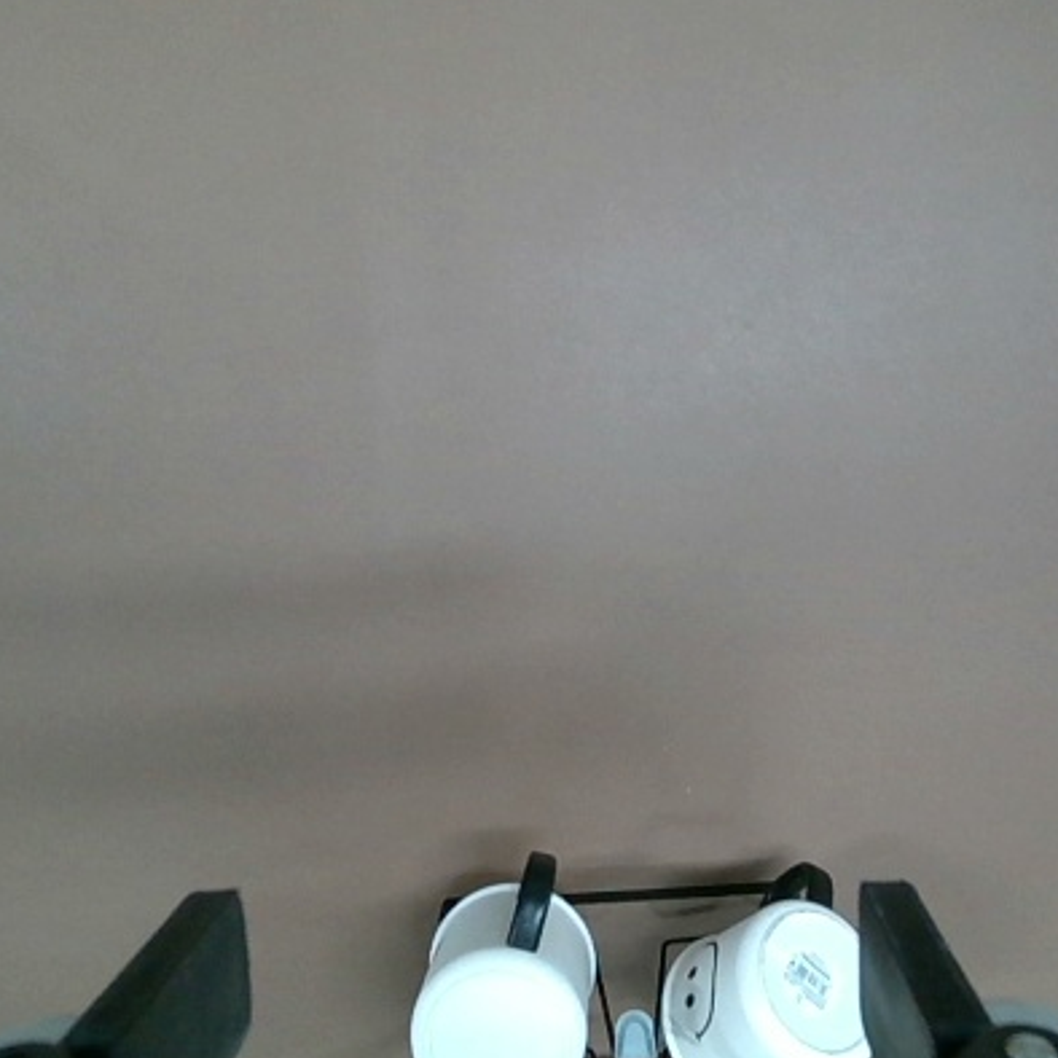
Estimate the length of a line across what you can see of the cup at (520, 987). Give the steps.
Real span ≈ 8.1 cm
Endpoints: (427, 977), (590, 996)
Apparent span = √((590 - 427)² + (996 - 977)²) = 164 px
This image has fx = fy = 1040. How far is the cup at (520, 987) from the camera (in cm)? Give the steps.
Distance = focal length × real span / apparent span = 1040 × 8.1 / 164 = 51.4 cm
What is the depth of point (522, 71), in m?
0.596
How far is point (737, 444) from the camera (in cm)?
62.6
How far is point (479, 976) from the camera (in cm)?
50.2
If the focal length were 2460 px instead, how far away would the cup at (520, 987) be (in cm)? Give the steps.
Distance = focal length × real span / apparent span = 2460 × 8.1 / 164 = 121.5 cm
